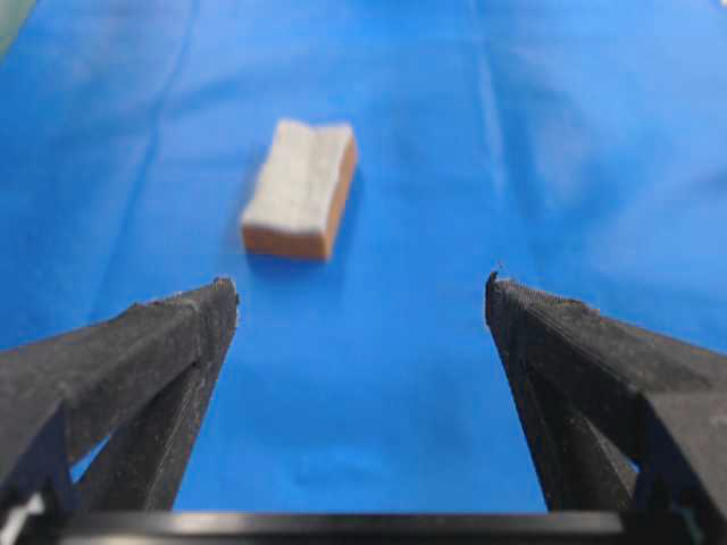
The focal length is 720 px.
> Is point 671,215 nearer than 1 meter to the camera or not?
yes
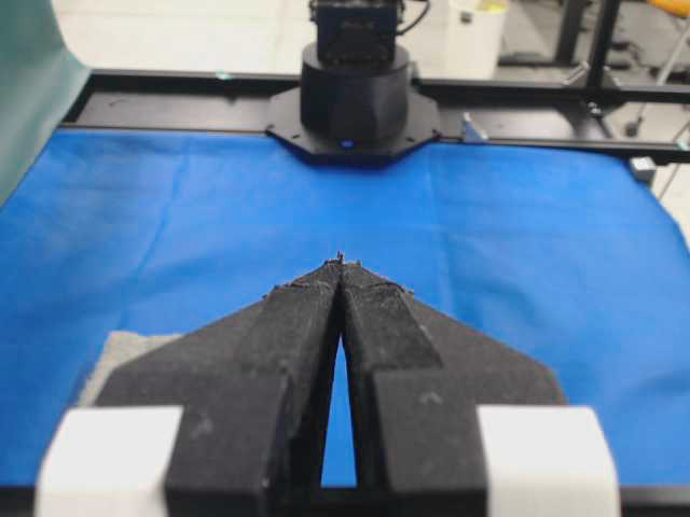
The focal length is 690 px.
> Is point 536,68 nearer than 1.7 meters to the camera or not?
no
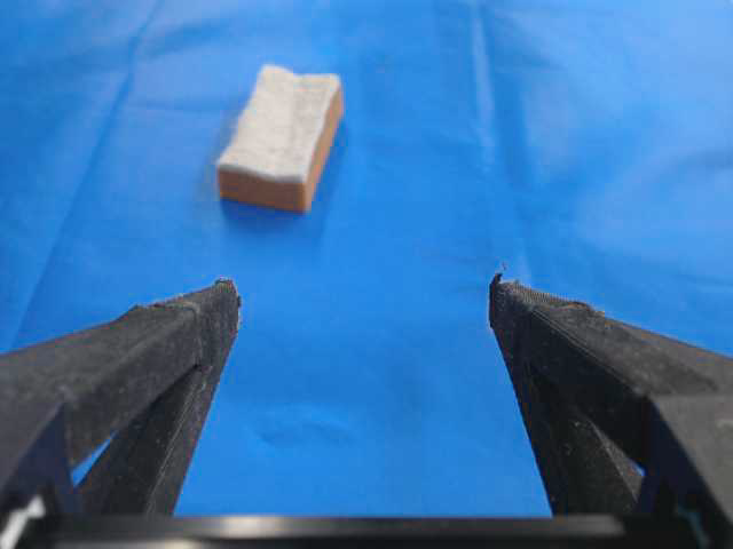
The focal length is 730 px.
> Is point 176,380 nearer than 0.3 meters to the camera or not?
yes
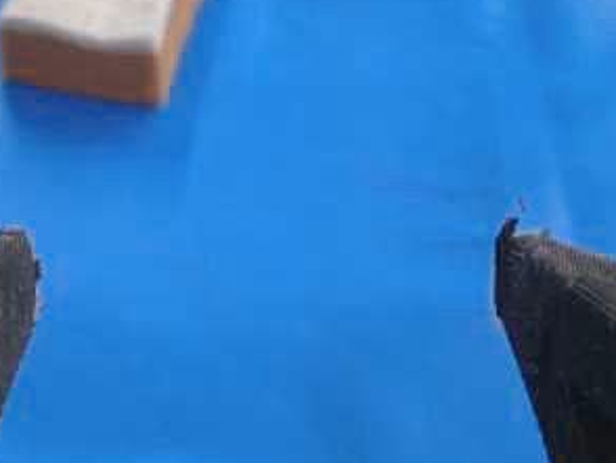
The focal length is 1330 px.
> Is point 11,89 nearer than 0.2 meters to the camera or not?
no
